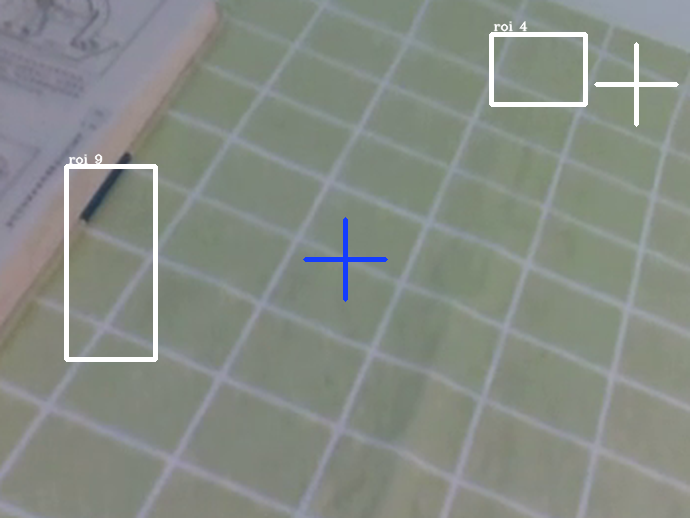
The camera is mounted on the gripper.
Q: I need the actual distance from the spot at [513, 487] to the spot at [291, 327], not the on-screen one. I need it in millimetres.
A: I get 106 millimetres.
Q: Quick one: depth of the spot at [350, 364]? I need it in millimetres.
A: Somewhere near 473 millimetres.
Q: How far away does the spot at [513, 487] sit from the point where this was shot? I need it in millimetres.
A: It's about 453 millimetres away.
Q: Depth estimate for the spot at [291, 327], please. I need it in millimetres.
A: 480 millimetres or so.
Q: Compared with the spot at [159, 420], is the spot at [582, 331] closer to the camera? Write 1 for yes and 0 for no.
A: 0
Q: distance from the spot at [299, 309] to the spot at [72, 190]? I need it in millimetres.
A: Close to 101 millimetres.
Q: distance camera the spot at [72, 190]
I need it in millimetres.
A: 481 millimetres, roughly.
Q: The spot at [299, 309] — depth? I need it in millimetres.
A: I'd estimate 486 millimetres.
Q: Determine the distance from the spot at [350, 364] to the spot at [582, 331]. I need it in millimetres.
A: Around 107 millimetres, point to point.
